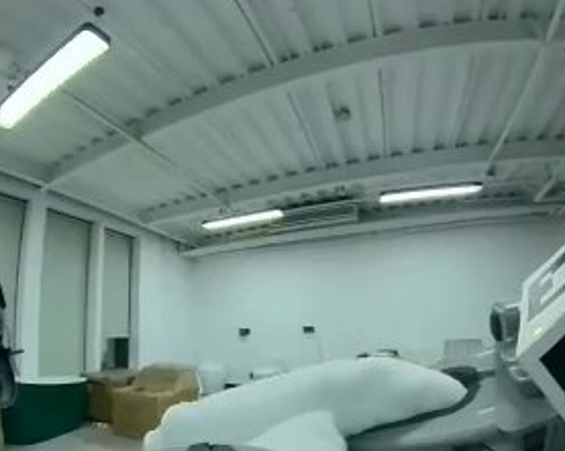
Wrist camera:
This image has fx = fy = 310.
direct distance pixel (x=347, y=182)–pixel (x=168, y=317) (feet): 11.9
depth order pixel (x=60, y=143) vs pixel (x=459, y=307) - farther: pixel (x=459, y=307)
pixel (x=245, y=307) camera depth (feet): 17.3
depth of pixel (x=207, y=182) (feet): 13.0
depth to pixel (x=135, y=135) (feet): 8.4
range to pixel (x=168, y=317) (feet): 16.3
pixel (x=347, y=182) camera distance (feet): 12.4
